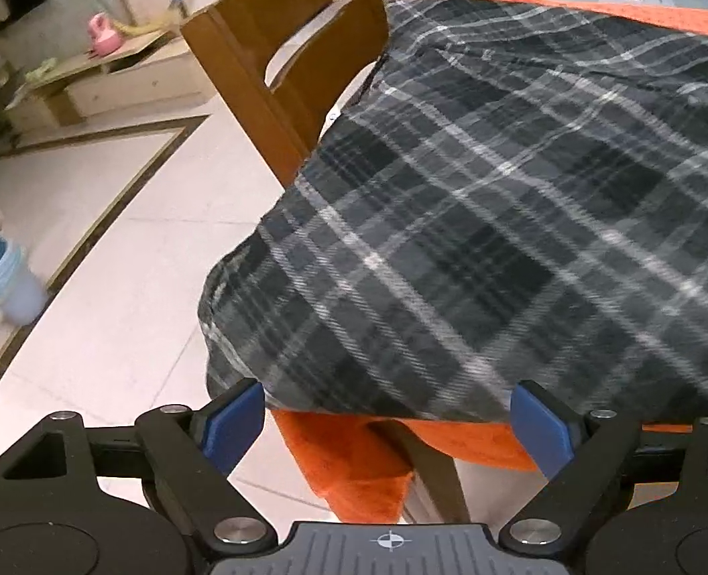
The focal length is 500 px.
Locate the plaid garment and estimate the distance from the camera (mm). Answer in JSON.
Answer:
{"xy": [565, 215], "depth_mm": 249}

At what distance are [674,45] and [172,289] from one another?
1543 mm

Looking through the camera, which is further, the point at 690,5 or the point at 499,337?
the point at 690,5

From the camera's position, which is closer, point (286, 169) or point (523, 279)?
point (523, 279)

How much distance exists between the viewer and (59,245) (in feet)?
6.712

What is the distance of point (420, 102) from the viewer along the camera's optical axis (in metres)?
0.333

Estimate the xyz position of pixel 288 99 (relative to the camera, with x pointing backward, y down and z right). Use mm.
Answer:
(-523, -205, -74)

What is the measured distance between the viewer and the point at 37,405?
4.615ft

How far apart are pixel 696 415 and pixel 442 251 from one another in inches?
5.89

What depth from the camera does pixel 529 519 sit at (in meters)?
0.062

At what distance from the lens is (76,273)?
1841mm

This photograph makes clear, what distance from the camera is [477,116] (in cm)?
31.3

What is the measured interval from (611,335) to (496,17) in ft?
1.180

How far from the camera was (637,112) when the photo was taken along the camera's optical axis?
0.274m

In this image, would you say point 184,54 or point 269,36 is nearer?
point 269,36

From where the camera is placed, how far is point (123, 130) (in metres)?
2.732

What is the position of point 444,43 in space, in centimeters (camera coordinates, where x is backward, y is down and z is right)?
(-40.0, -21.4, 7.7)

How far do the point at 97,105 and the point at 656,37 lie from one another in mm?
3346
